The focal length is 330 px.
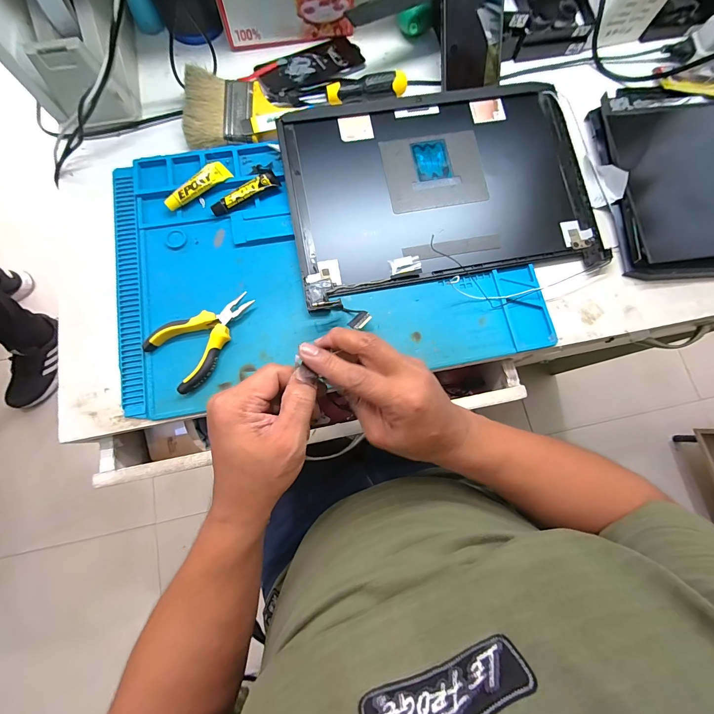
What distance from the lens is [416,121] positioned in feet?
1.377

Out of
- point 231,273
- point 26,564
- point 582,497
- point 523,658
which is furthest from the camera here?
point 26,564

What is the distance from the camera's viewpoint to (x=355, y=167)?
404 mm

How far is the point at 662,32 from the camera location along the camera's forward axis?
496 mm

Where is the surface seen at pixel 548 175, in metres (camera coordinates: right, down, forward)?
(0.242, -0.230, 0.417)

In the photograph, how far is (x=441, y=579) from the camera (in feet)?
0.819

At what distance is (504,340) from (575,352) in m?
0.154

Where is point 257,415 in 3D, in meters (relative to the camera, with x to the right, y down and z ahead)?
(-0.075, 0.044, 0.250)

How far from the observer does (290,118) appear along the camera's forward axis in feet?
1.329

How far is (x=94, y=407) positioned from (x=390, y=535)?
327 mm

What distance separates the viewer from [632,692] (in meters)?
0.159

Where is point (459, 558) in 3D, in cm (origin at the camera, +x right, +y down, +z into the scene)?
(8.3, 16.1, 26.4)

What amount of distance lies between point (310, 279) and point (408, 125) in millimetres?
239

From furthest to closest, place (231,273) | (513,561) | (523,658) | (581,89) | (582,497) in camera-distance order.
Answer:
(581,89)
(231,273)
(582,497)
(513,561)
(523,658)

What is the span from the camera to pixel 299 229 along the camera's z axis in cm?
38.6

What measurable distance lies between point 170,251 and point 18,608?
1.372m

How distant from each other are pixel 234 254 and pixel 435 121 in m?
0.306

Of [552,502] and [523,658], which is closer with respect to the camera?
[523,658]

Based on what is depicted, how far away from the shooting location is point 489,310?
0.381 meters

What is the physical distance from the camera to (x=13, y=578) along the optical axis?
102.5 centimetres

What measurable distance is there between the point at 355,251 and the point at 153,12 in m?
0.433

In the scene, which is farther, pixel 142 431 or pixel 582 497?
pixel 142 431

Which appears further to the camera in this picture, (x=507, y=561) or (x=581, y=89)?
(x=581, y=89)
